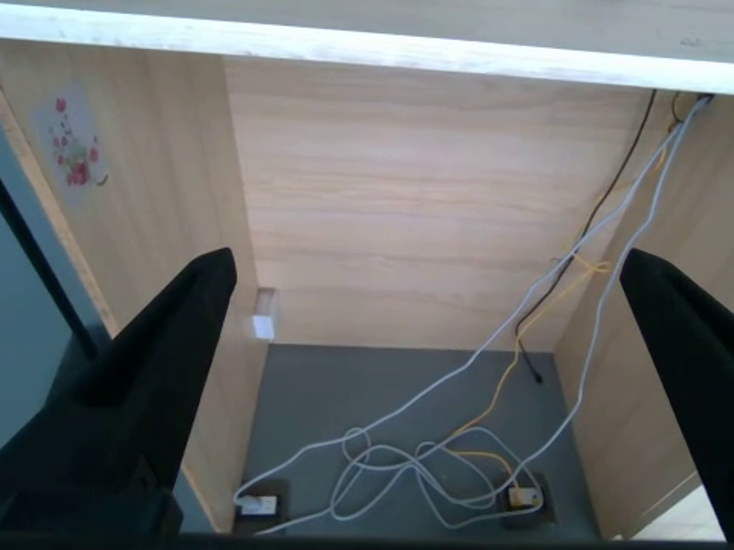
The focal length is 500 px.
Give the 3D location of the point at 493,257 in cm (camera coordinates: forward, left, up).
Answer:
(108.5, -27.1, 3.6)

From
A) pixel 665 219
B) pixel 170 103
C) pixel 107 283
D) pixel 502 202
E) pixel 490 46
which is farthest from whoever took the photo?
pixel 502 202

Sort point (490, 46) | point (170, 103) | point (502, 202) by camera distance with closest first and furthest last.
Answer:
point (490, 46) → point (170, 103) → point (502, 202)

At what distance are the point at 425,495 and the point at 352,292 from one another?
1.512ft

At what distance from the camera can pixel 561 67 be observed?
28.6cm

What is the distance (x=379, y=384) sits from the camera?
1.234 m

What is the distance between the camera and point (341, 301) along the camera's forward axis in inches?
46.71

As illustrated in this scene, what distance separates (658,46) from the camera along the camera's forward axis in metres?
0.292

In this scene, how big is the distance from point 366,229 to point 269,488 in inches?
22.38

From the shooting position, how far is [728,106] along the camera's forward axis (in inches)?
29.03

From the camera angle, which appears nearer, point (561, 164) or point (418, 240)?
point (561, 164)

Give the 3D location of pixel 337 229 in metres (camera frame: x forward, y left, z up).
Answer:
(1.036, 0.055, 0.088)

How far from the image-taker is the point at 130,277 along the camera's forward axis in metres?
0.517

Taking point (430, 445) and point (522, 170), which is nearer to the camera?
point (522, 170)

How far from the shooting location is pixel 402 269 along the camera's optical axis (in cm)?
111.4

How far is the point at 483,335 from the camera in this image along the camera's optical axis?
50.11 inches

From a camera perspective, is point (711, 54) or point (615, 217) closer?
point (711, 54)

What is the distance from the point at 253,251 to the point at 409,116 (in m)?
0.428

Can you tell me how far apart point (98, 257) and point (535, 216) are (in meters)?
0.796

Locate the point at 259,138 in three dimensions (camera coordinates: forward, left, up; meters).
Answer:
(0.895, 0.179, 0.231)

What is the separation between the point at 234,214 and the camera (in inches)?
36.05

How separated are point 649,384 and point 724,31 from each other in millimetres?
734

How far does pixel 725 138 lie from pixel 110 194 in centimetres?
81.1
